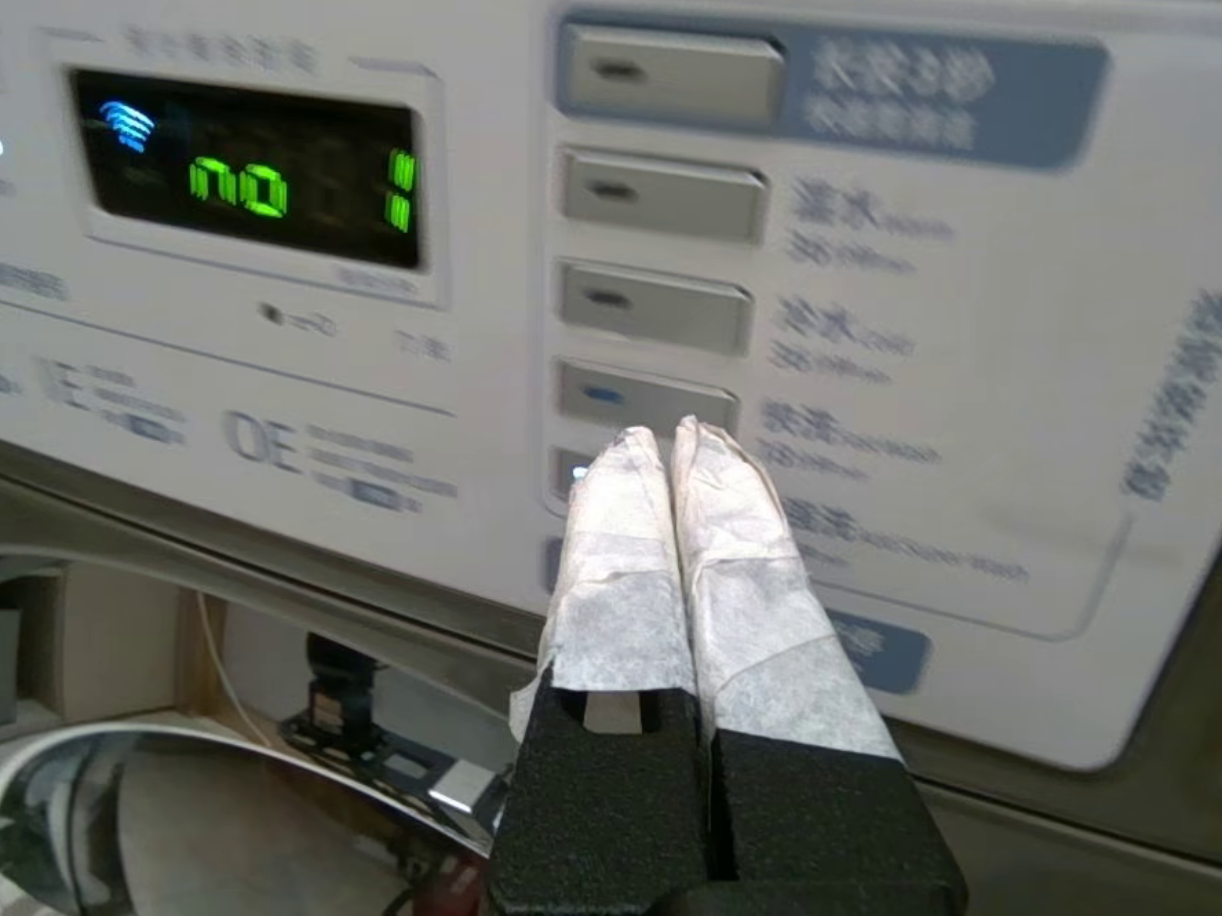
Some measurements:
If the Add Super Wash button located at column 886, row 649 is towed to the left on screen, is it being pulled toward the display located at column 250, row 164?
Yes.
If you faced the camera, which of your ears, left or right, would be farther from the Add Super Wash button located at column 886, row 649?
Right.
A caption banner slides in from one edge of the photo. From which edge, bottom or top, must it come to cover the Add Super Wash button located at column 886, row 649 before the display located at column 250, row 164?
Bottom.
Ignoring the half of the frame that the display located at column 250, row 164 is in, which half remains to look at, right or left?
Right.
